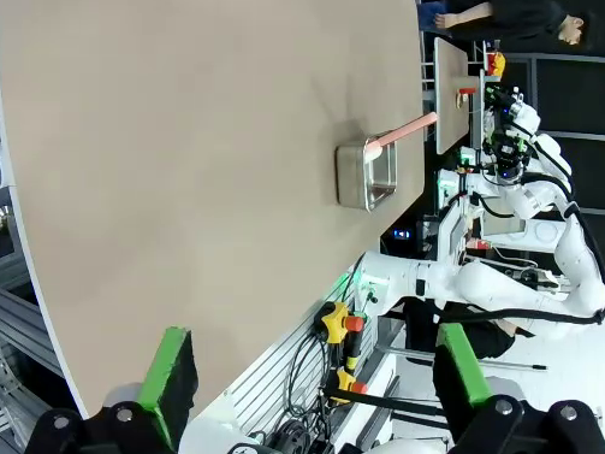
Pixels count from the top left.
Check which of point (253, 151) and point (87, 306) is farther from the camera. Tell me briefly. As for point (253, 151) and point (87, 306), the farther away is point (253, 151).
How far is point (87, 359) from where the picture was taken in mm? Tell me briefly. Seen from the camera, point (87, 359) lies at a depth of 324 mm.
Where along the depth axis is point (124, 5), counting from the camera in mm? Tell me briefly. From the lens, point (124, 5) is about 321 mm away.
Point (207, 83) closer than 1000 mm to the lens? yes
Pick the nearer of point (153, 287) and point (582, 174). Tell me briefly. Weighing point (153, 287) against point (582, 174) for camera distance, the nearer is point (153, 287).
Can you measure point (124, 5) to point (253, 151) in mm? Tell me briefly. The distance from point (124, 5) to point (253, 151) is 237 mm.
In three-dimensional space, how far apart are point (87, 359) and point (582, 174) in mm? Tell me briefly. The 3D distance between point (87, 359) and point (582, 174) comes to 5075 mm.
